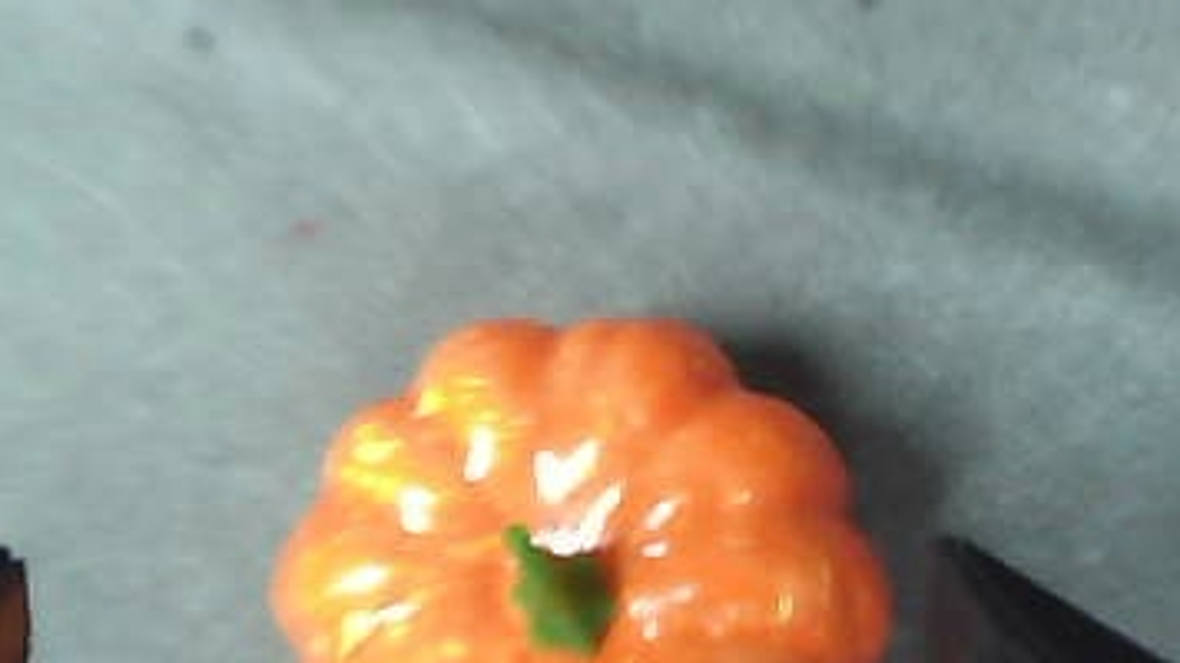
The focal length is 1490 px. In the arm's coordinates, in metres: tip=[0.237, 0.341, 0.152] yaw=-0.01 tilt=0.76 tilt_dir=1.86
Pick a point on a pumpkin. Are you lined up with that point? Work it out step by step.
Pumpkin: pixel (585, 621)
Spot straight below the gripper: (598, 644)
Error right in the picture ≈ -0.002 m
Error up in the picture ≈ 0.003 m
Picture right, in the arm's axes = (cos(yaw), sin(yaw)) = (cos(-0.01), sin(-0.01)) = (1.000, -0.010)
Picture up, in the arm's axes = (-sin(yaw), cos(yaw)) = (0.010, 1.000)
Move = error right × picture right + error up × picture up = -0.002 × (1.000, -0.010) + 0.003 × (0.010, 1.000) = (-0.002, 0.003) m
New position = tip + move = (0.237, 0.341) + (-0.002, 0.003) = (0.235, 0.344) m
Length of the move = √((-0.002)² + 0.003²) = 0.004 m
Lined up (within 0.02 m)? 0.004 < 0.02, so yes
